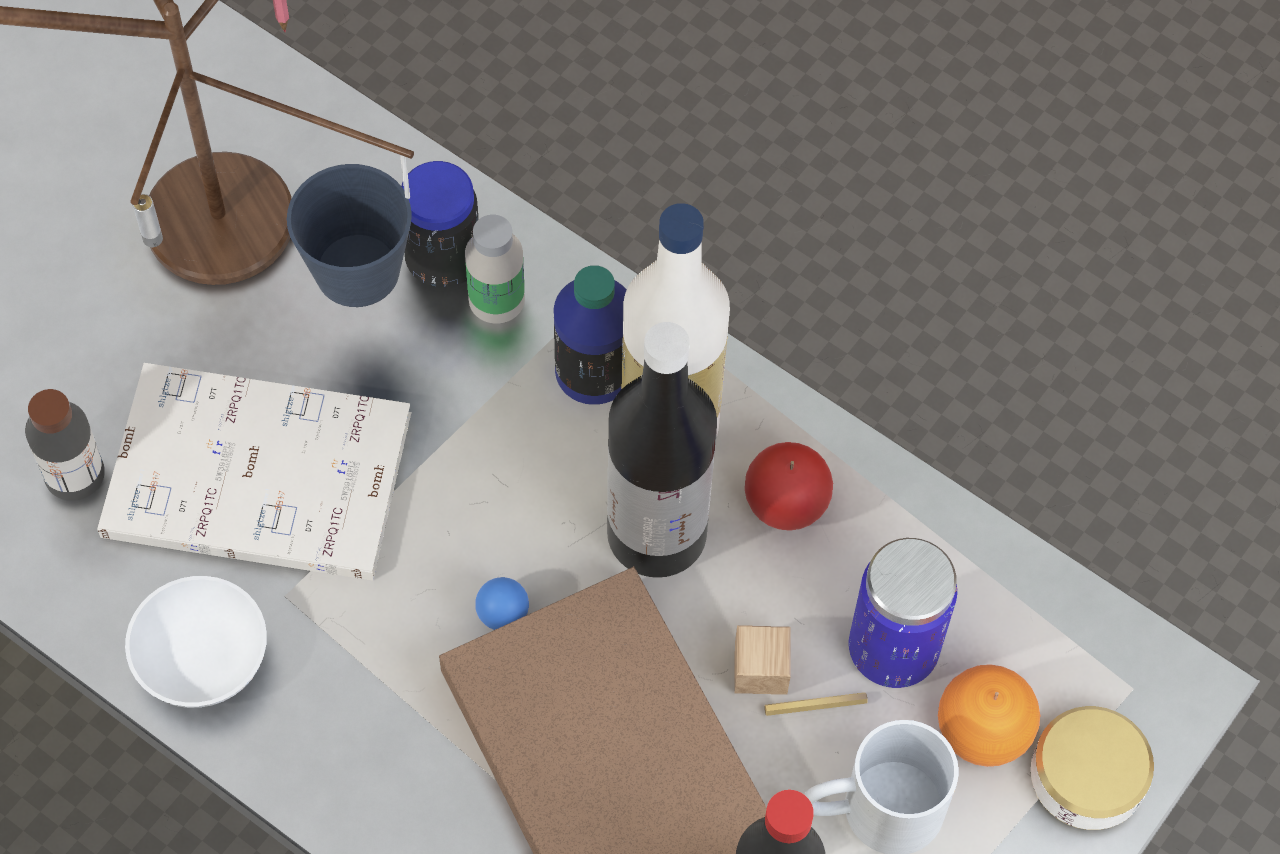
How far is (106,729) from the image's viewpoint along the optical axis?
9.108 feet

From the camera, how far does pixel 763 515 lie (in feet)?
6.651

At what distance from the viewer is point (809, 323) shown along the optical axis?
9.856 ft

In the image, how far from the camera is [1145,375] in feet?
9.782

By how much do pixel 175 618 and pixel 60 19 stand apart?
447 millimetres

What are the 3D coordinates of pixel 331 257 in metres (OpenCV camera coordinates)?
(-0.234, -0.128, 2.054)

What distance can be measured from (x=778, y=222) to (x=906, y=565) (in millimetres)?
1204

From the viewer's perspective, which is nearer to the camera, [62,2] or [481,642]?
[481,642]

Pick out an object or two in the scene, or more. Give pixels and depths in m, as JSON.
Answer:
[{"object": "cup", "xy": [351, 232], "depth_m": 2.060}]

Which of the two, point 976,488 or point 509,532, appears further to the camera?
point 976,488

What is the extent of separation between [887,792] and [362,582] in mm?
421

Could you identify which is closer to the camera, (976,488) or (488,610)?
(488,610)

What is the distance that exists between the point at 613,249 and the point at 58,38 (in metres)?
0.918

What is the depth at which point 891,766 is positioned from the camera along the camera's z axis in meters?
1.972

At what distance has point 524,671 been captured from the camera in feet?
6.464

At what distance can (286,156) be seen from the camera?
220.6 cm

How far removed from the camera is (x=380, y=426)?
2077 mm

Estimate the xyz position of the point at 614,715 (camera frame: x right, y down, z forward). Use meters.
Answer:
(-0.018, 0.208, 1.956)
